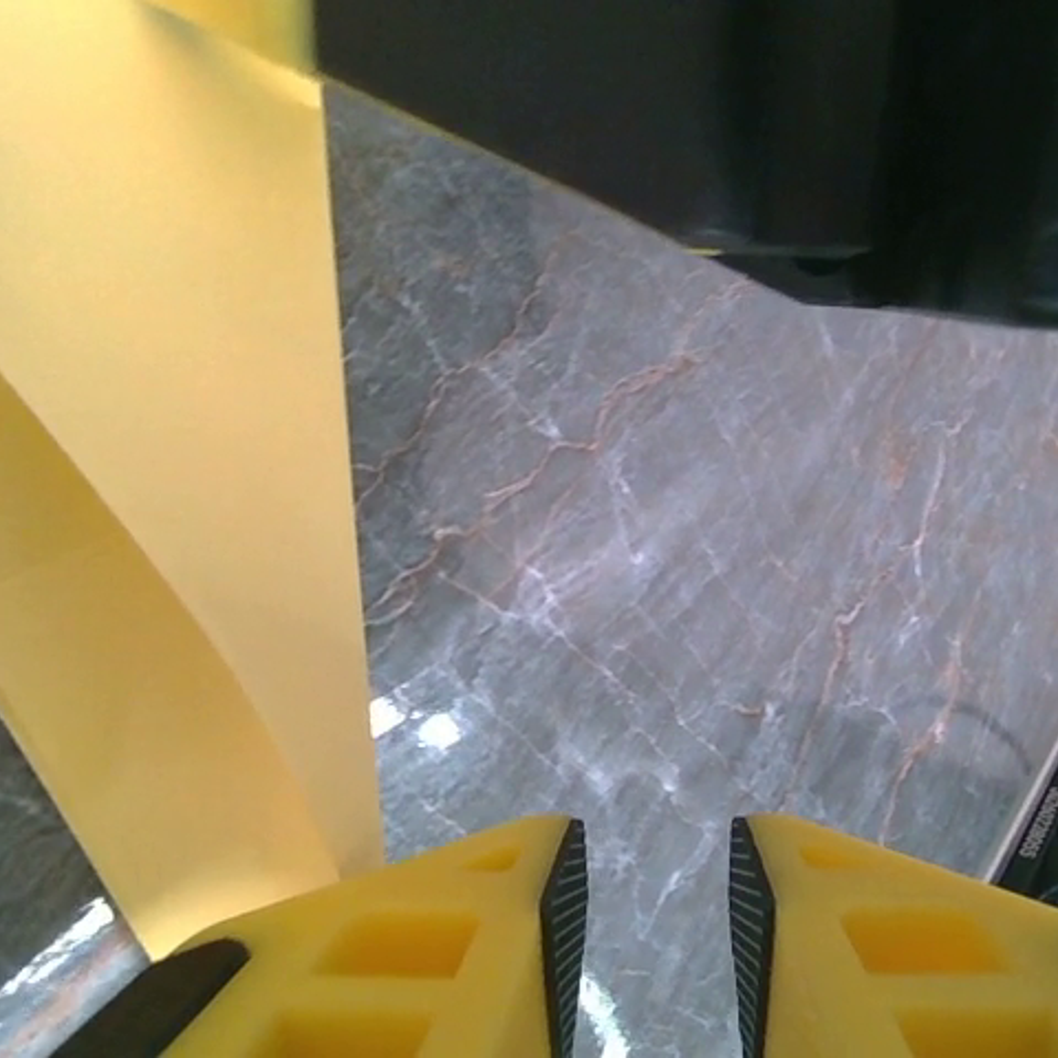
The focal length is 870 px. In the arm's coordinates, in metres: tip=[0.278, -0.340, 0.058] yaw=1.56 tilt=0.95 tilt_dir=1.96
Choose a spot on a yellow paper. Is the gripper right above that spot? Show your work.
Yellow paper: pixel (144, 303)
Where the gripper would land: (406, 757)
Gap right in the image ≈ -0.030 m
Gap up in the image ≈ 0.060 m
Image right, in the arm's axes = (cos(yaw), sin(yaw)) = (cos(1.56), sin(1.56)) = (0.011, 1.000)
Image up, in the arm's axes = (-sin(yaw), cos(yaw)) = (-1.000, 0.011)
Move = gap right * image right + gap up * image up = -0.030 * (0.011, 1.000) + 0.060 * (-1.000, 0.011) = (-0.060, -0.029) m
Target = tip + move = (0.278, -0.340) + (-0.060, -0.029) = (0.218, -0.369) m
Distance to move = sqrt((-0.060)^2 + (-0.029)^2) = 0.067 m
Lined up (within 0.02 m)? 0.067 >= 0.02, so no
